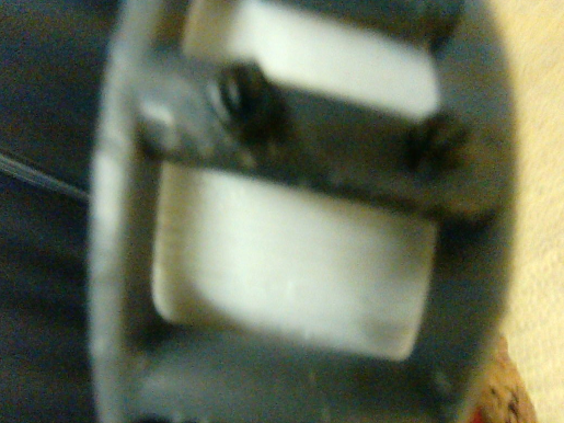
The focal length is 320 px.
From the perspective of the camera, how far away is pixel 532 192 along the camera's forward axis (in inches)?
7.23

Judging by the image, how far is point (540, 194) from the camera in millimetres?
180

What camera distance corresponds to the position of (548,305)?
0.539 feet

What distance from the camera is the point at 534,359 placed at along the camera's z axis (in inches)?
6.38

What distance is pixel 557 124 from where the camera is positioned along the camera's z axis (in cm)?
18.4

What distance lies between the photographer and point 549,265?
169 mm

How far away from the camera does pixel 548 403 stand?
0.154 m

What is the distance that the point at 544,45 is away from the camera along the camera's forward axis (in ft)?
0.658
